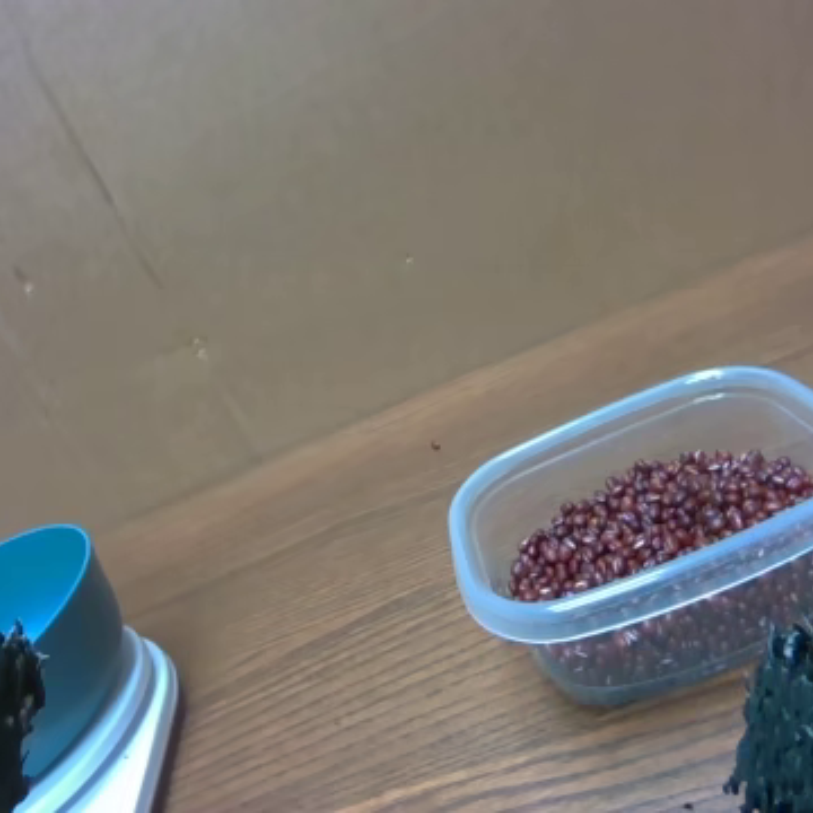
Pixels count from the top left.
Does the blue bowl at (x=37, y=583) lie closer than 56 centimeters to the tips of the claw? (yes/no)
Yes
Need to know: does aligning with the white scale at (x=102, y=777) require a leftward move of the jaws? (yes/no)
Yes
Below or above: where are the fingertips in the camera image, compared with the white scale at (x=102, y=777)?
Above
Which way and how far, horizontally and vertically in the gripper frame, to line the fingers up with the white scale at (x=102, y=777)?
14.2 centimeters left and 23.4 centimeters down
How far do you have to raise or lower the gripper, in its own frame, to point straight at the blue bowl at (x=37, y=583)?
20.6 centimeters down
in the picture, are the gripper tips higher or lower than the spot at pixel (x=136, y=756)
Higher
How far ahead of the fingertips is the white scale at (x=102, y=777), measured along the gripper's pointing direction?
Around 16.7 centimeters
